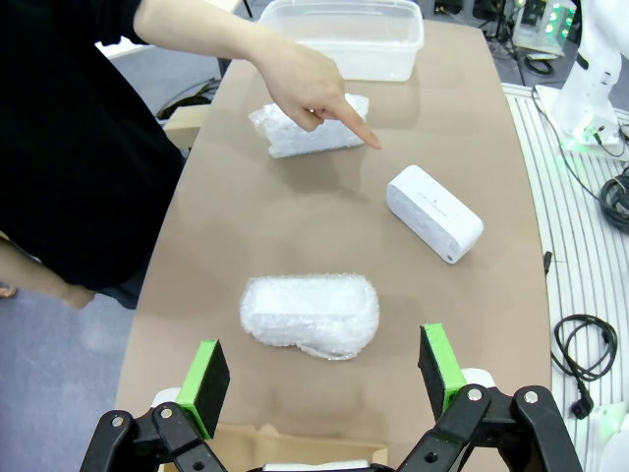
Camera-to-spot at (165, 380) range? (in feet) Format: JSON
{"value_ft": 1.4}
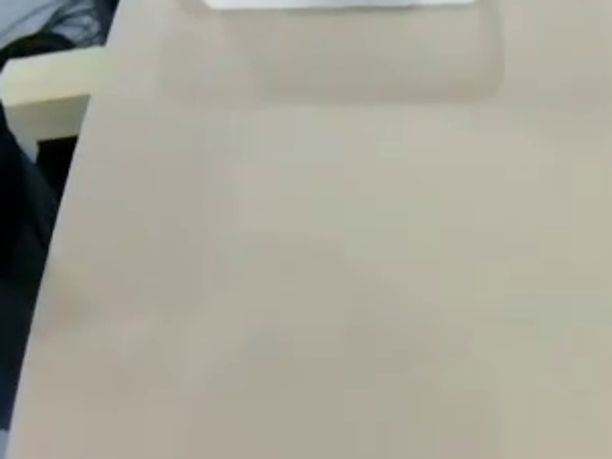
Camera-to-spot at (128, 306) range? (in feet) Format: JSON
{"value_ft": 1.9}
